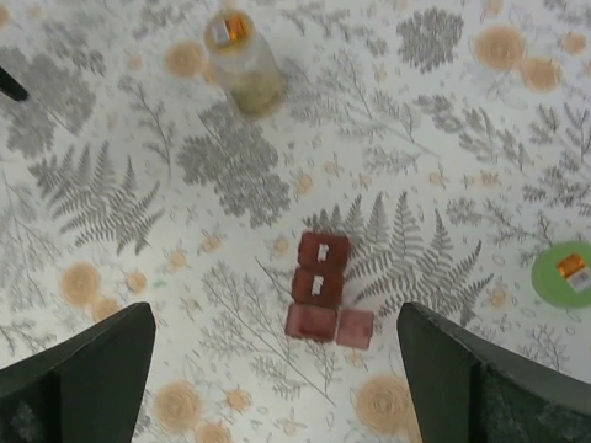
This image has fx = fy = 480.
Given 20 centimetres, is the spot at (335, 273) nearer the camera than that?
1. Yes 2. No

2. No

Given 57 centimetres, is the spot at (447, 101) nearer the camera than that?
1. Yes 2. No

1. Yes

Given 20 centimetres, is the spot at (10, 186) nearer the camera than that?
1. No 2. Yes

1. No

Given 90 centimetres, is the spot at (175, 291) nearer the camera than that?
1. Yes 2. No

1. Yes

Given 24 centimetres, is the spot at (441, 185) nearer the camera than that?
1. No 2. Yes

1. No

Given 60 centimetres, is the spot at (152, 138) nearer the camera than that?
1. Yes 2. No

1. Yes

